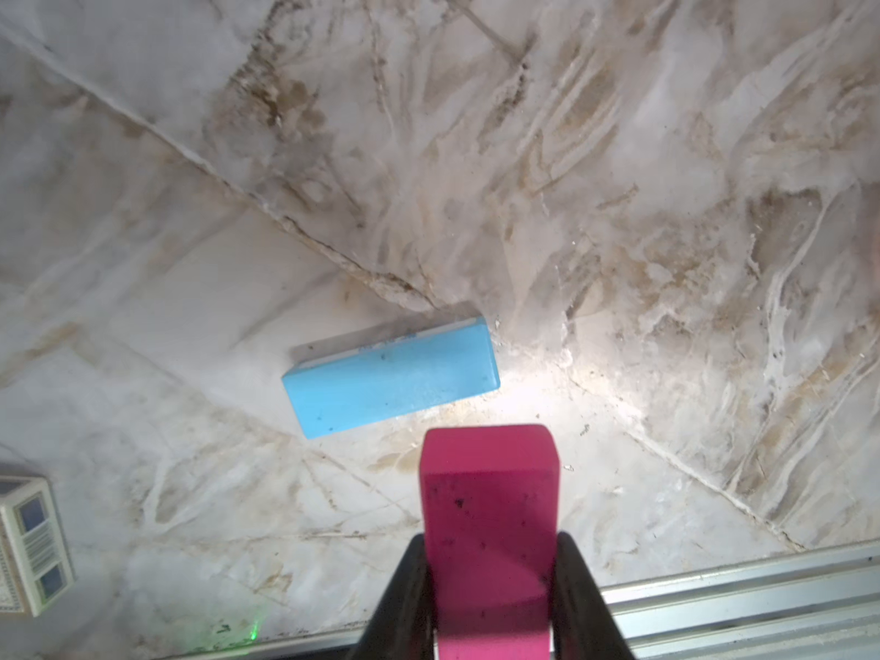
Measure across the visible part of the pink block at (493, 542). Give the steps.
Physical size ≈ 2.8 cm
Edges: (425, 542), (556, 542)
Size in the image = 556 − 425 = 131 px
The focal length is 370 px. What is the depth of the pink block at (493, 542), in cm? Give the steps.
Distance = focal length × physical size ÷ size in the image = 370 × 2.8 ÷ 131 = 7.9 cm
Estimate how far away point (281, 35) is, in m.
0.129
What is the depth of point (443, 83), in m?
0.137
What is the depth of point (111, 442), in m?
0.166
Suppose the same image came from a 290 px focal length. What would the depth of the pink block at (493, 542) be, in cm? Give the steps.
Distance = focal length × physical size ÷ size in the image = 290 × 2.8 ÷ 131 = 6.2 cm
